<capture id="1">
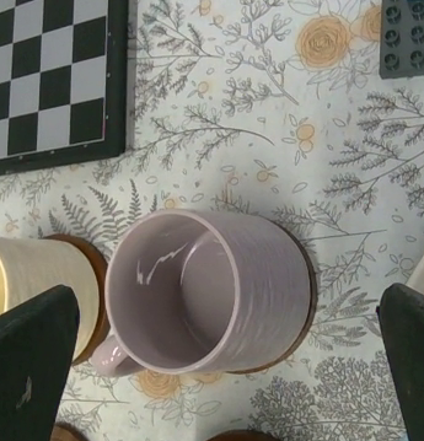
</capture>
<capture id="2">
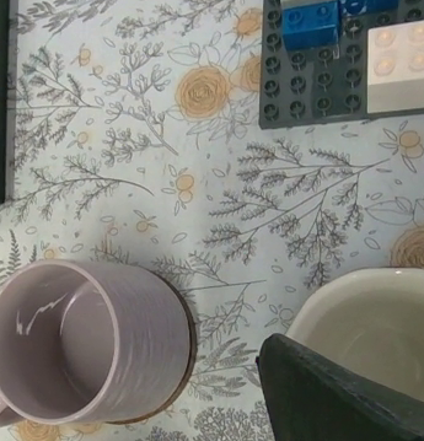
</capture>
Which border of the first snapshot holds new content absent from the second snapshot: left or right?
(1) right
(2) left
2
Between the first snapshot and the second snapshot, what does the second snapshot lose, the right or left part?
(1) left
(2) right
1
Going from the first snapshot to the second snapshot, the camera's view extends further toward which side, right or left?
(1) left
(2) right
2
